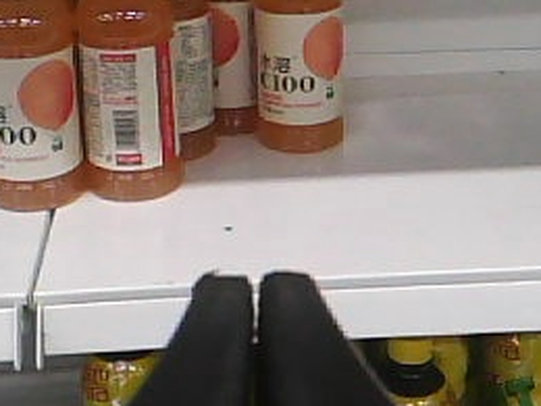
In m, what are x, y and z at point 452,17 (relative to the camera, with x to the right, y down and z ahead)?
(0.156, -0.159, 0.880)

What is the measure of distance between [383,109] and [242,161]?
0.486 feet

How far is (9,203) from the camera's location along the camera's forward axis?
0.665 meters

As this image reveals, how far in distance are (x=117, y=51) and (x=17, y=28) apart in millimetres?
61

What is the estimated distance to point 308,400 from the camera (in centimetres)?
9.0

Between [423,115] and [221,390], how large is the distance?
730 mm

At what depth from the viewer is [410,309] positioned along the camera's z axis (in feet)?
1.932

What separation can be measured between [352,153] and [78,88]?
20.5 cm

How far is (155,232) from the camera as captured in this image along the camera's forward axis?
2.101 ft

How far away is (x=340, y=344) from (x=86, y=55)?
0.557 m

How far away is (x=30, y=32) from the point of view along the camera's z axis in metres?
0.616

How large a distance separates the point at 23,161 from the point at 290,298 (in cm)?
56.4

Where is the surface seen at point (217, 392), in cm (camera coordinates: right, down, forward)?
(-0.5, 1.6, 9.1)

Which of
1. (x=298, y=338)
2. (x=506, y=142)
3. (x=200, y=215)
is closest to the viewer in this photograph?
(x=298, y=338)

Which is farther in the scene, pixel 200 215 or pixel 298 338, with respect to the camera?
pixel 200 215

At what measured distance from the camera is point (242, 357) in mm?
98

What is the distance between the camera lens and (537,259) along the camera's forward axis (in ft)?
1.987

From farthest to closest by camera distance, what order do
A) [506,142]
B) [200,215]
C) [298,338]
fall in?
[506,142] → [200,215] → [298,338]

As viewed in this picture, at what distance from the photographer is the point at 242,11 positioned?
73.2 centimetres

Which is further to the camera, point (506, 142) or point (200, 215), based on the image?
point (506, 142)

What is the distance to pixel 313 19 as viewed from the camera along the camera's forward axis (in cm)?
70.0

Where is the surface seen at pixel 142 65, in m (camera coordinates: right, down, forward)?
(-0.080, -0.085, 0.635)
